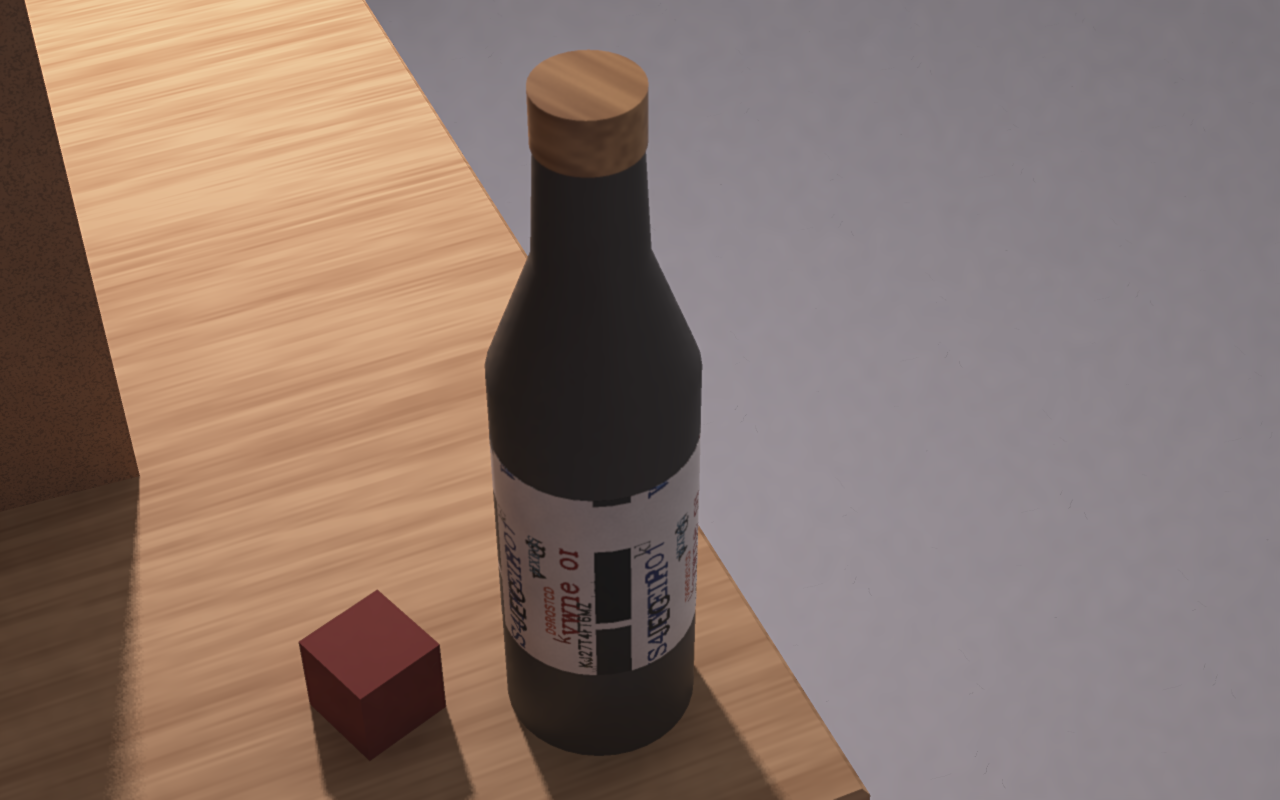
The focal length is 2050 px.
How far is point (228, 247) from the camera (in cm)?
81.8
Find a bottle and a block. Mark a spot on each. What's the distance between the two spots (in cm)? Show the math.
Bottle: pixel (594, 430), depth ≈ 54.2 cm
Block: pixel (373, 674), depth ≈ 62.2 cm
Offset across the image ≈ 10.2 cm
Depth offset = 62.2 − 54.2 = 8.0 cm
Total distance = √(offset across the image² + depth offset²) = √(10.2² + 8.0²) = 13.0 cm
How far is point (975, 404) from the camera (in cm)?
166.7
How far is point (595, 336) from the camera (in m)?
0.531
